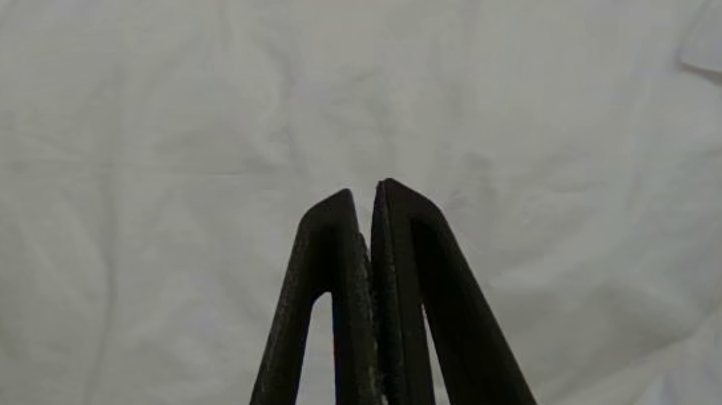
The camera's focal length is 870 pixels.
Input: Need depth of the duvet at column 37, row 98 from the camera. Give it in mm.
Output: 470 mm
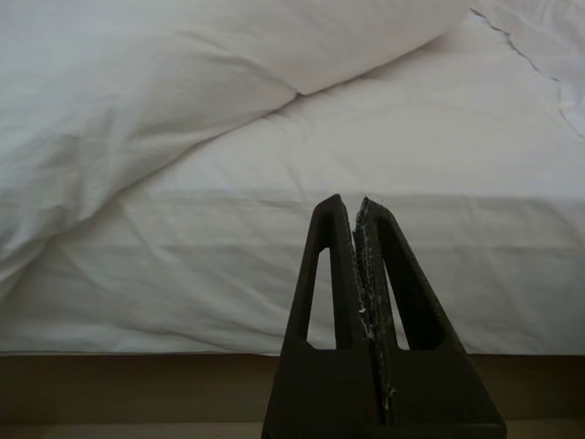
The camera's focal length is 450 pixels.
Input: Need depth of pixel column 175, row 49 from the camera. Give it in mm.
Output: 449 mm
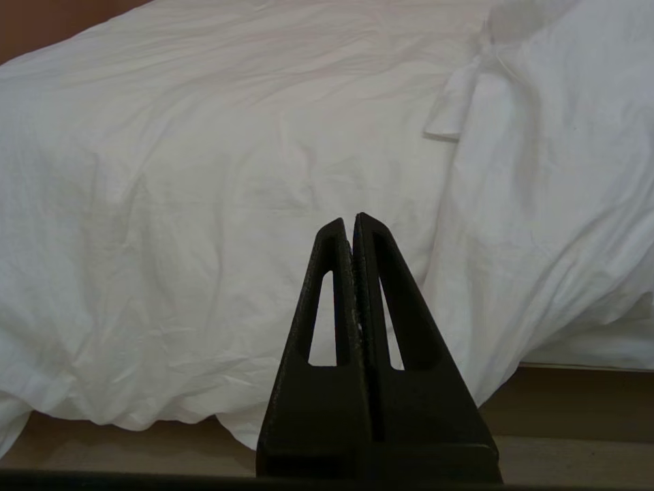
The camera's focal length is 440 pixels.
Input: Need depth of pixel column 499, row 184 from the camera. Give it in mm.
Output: 433 mm
